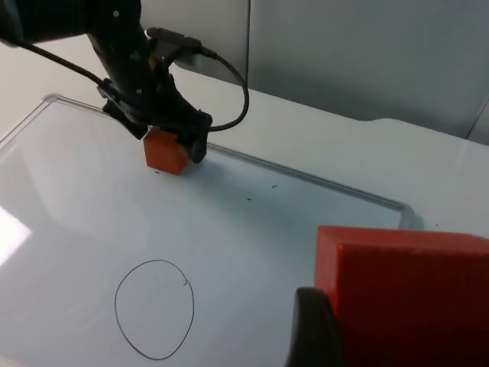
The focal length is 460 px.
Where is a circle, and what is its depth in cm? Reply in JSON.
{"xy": [154, 308], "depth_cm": 53.1}
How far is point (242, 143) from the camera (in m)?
0.718
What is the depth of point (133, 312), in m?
0.528
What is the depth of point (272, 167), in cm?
68.1
